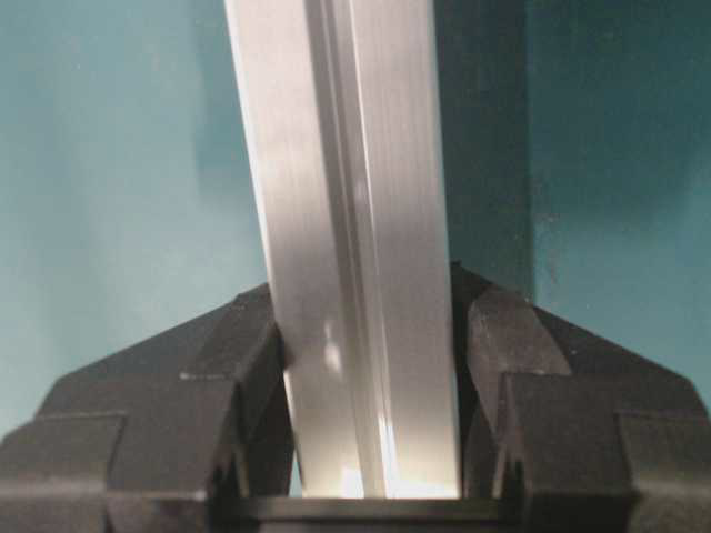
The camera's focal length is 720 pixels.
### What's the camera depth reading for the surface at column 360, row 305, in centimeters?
The surface at column 360, row 305 sits about 12.2 centimetres away.

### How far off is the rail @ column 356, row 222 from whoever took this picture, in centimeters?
Approximately 11.7 centimetres.

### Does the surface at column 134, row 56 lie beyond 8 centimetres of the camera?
Yes

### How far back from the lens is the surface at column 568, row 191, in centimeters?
Depth: 17.3 centimetres.

